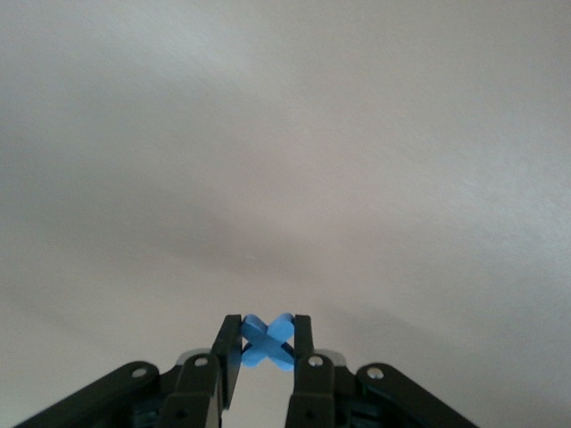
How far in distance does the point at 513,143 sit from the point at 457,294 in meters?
0.10

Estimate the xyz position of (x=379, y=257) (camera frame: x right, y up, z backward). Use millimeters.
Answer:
(59, -26, -225)

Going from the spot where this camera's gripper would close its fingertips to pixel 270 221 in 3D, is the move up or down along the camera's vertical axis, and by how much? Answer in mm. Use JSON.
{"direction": "up", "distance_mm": 60}

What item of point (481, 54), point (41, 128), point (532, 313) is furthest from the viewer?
point (41, 128)

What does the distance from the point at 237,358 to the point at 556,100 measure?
220mm

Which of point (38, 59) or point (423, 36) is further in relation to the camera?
point (38, 59)

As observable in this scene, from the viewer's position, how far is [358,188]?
0.22 metres

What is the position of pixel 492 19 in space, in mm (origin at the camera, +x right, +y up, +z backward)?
(115, 111, -192)

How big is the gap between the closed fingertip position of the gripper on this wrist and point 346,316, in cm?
8.8

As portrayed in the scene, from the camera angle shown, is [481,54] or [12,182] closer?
[481,54]

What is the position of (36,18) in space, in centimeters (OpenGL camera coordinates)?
(-16.9, 13.3, -23.0)

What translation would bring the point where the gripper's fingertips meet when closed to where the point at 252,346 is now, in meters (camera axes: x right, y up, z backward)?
(-0.006, 0.004, 0.009)

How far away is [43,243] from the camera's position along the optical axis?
261 millimetres

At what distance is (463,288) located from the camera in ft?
0.72

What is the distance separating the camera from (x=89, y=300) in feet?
0.86

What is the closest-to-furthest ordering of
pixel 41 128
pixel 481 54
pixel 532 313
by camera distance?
pixel 481 54
pixel 532 313
pixel 41 128

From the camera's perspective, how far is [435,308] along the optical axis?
0.23m

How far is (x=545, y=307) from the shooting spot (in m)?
0.22

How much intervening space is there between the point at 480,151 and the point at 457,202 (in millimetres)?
33

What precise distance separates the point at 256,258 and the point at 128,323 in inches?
4.56

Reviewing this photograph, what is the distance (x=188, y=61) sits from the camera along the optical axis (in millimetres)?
221

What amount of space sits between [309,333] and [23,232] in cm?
24.5

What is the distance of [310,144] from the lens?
0.718ft

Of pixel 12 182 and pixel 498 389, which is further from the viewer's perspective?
pixel 12 182

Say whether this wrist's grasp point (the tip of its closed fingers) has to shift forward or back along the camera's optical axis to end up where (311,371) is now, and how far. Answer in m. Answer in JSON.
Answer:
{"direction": "back", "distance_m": 0.051}

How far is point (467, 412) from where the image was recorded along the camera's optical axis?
23.6 centimetres

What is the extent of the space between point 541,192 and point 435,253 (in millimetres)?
70
